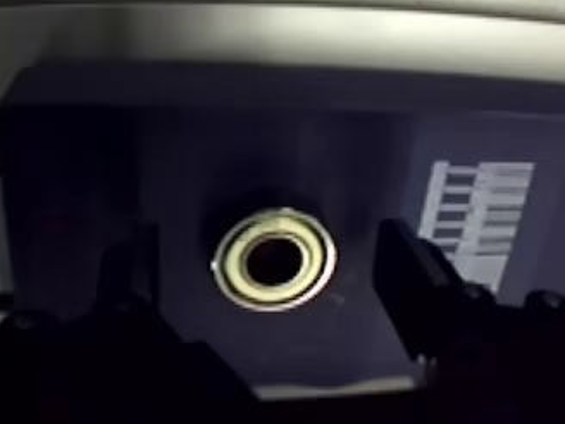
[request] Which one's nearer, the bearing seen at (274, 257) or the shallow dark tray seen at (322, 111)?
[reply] shallow dark tray
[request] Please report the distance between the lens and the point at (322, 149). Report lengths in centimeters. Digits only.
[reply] 18.2
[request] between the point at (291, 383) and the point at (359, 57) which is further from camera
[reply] point at (291, 383)
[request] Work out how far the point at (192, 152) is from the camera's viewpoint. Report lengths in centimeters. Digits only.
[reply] 17.6
